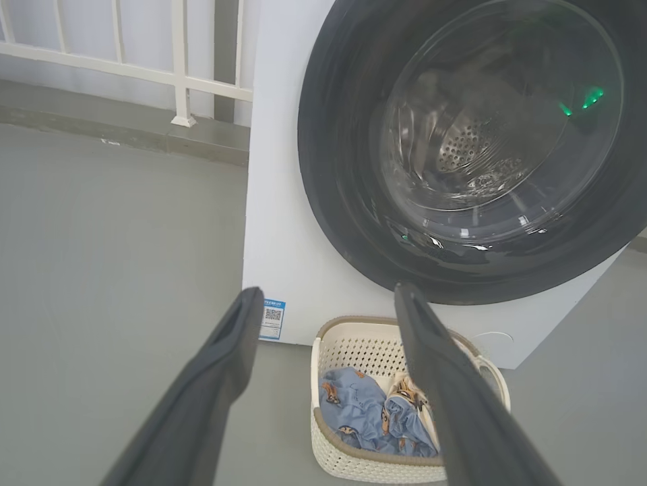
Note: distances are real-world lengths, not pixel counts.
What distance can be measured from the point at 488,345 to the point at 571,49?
0.508m

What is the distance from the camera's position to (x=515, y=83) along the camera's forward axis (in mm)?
400

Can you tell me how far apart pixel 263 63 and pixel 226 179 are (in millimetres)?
767

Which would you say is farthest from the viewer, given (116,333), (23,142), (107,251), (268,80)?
(23,142)

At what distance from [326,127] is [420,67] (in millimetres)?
128

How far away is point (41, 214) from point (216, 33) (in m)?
0.655

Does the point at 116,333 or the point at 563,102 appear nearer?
the point at 563,102

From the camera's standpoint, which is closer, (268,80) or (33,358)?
(268,80)

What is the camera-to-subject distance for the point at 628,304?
1020 mm

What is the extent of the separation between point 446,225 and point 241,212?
62.5cm

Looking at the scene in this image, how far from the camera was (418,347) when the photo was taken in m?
0.088

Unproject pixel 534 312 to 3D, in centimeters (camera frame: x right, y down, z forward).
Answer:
(37.4, 12.4, 57.9)

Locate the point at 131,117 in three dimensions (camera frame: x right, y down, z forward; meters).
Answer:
(-0.619, -0.403, 1.079)

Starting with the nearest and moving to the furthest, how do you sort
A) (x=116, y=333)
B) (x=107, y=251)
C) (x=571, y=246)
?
(x=571, y=246) → (x=116, y=333) → (x=107, y=251)

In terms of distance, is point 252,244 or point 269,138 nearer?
point 269,138

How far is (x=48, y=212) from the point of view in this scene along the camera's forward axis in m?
0.801

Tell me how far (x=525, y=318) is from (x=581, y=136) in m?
0.329

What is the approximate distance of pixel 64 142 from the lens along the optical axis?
1.074m

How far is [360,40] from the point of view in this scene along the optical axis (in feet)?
1.030

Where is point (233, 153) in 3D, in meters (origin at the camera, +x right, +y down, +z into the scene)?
(-0.289, -0.285, 1.074)

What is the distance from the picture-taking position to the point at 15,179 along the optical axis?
2.866 feet

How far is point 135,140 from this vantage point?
105.7cm

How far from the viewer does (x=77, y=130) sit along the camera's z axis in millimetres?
1068
